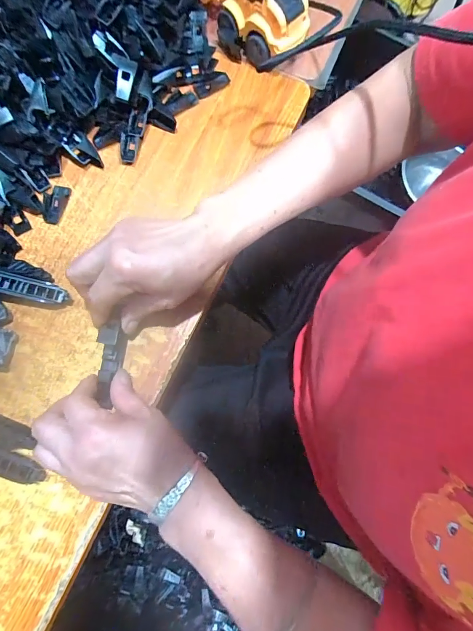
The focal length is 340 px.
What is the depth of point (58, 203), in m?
0.354
